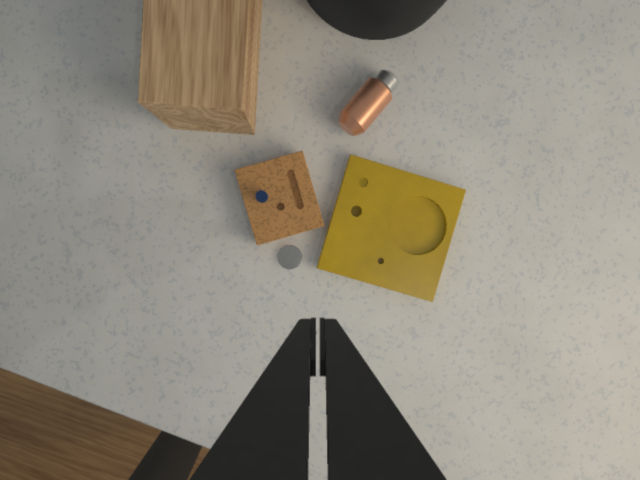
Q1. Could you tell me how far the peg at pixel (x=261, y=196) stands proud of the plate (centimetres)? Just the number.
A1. 1

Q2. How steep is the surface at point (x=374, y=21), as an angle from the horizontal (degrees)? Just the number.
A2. 86

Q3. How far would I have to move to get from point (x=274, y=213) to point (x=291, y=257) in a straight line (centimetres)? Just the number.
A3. 4

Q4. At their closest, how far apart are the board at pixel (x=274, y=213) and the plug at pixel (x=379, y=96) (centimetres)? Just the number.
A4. 4

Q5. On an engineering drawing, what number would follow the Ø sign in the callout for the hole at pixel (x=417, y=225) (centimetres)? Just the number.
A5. 5

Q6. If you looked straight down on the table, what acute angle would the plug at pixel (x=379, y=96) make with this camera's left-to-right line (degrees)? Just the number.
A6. 50

